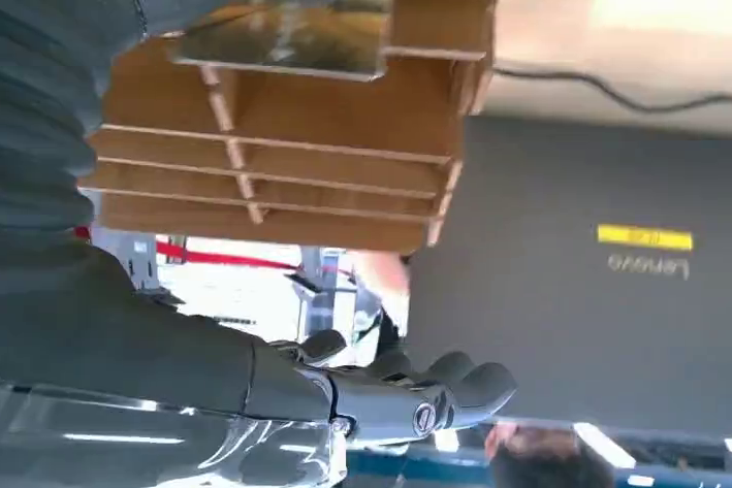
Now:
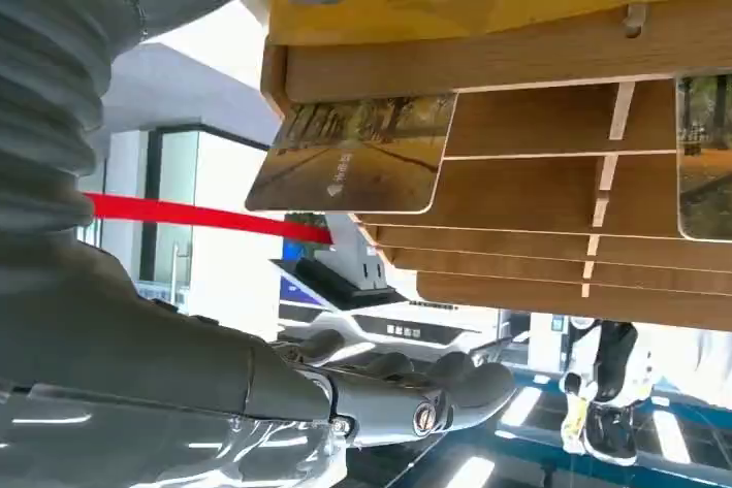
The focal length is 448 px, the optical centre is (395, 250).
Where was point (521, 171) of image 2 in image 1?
[170, 78]
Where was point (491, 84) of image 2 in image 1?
out of view
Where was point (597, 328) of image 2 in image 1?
[374, 327]
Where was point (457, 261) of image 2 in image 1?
[129, 179]
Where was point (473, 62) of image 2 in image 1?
out of view
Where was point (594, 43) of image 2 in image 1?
out of view
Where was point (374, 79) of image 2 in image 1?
out of view
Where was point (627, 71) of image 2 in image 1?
out of view
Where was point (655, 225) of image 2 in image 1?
[274, 130]
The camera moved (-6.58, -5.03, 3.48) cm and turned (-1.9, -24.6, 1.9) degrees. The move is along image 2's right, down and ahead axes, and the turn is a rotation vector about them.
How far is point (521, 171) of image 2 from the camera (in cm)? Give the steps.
Same point in image 1: (170, 78)
Lens distortion: small
With the camera's turn undone = (170, 78) rotated by (1.9, 24.6, -1.9) degrees = (372, 84)
Parallax in x = 372 - 521 = -149 px
Pixels from centre = 372 - 395 = -23 px
Depth = (focal length * move right - pixels from centre * move ahead) / parallax = (448 * (-6.58) - (-23) * 3.48) / (-149) = (-2947.84 - (-80.04)) / (-149) = -2867.8 / (-149) = 19.2 cm
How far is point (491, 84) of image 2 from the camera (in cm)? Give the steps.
Same point in image 1: out of view, so can't triangulate
Depth: about 11.6 cm
